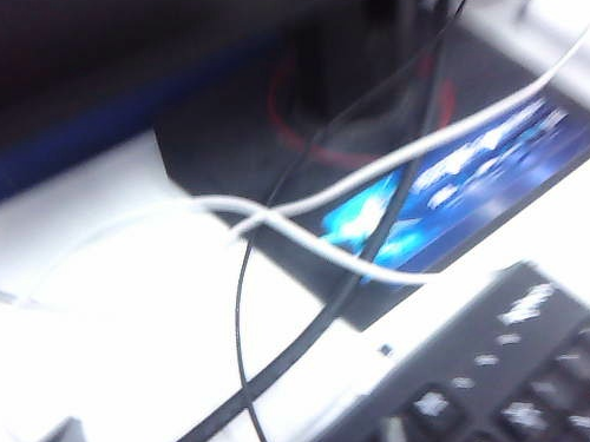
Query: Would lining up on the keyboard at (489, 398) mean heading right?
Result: Yes.
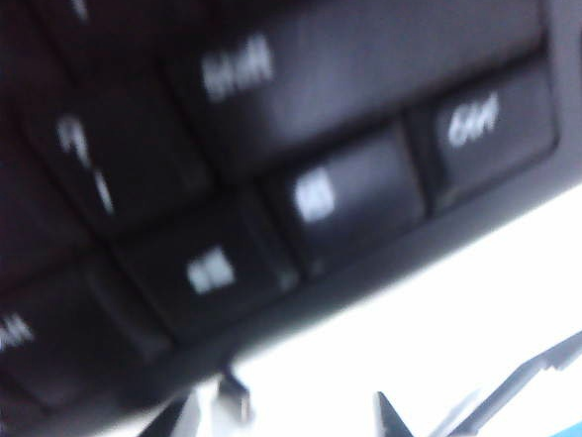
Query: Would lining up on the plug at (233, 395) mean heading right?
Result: No.
